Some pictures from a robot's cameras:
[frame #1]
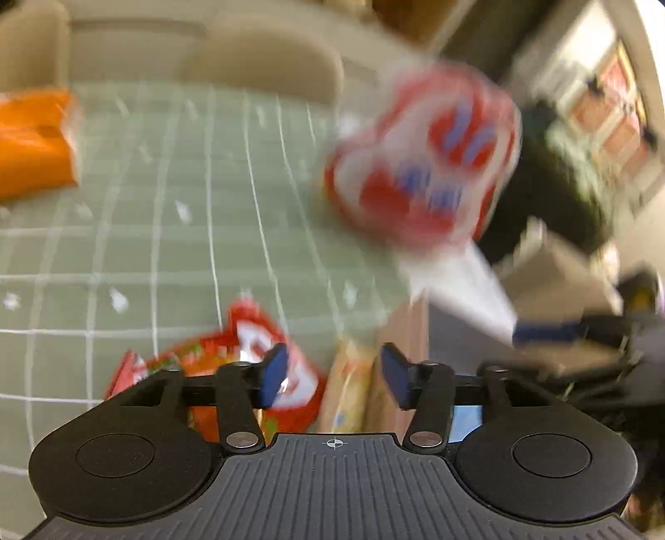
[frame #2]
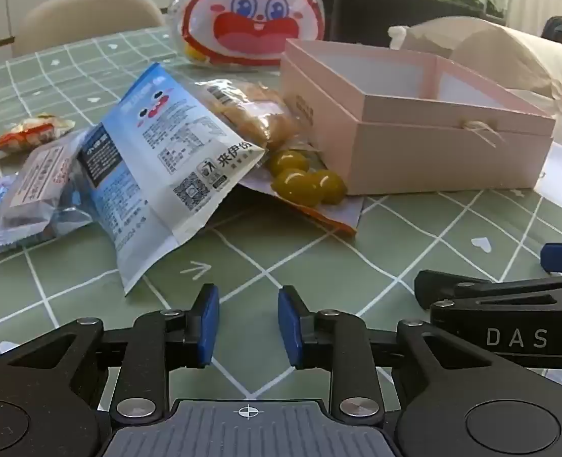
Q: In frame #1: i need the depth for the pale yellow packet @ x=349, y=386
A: roughly 8.0 in
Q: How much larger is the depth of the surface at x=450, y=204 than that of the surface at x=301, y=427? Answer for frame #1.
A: roughly 5.0 in
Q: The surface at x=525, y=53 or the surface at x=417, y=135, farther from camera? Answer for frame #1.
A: the surface at x=525, y=53
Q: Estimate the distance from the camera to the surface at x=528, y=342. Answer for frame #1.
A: roughly 8.3 in
